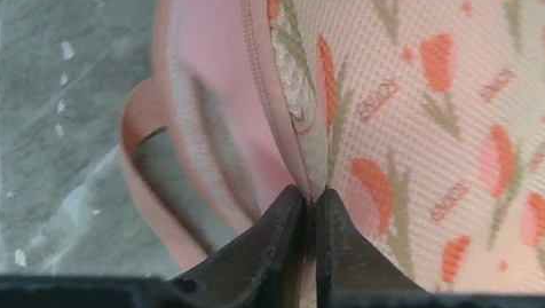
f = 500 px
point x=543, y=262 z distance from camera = 22 cm
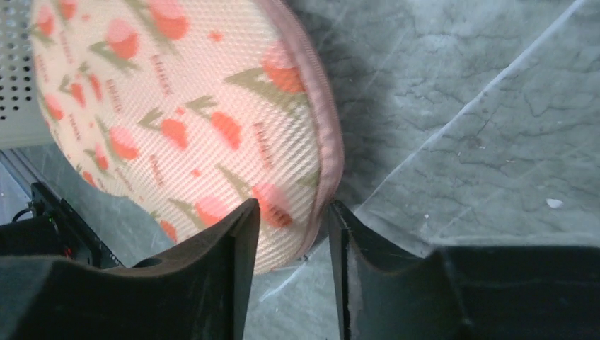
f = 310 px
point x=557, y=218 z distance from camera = 12 cm
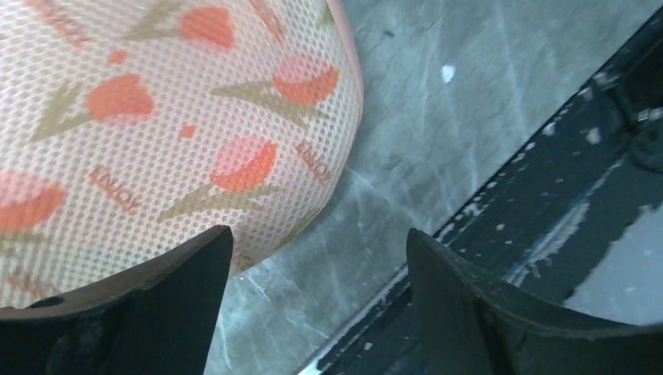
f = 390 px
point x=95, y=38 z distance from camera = 14 cm
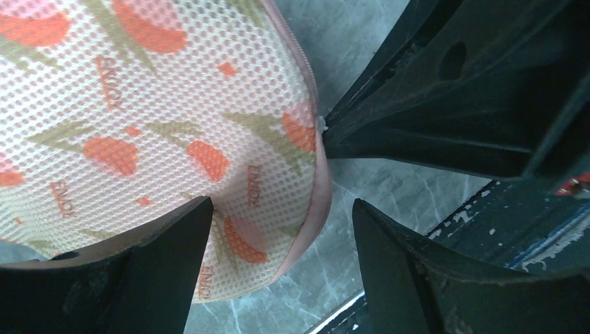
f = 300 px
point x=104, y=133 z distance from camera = 13 cm
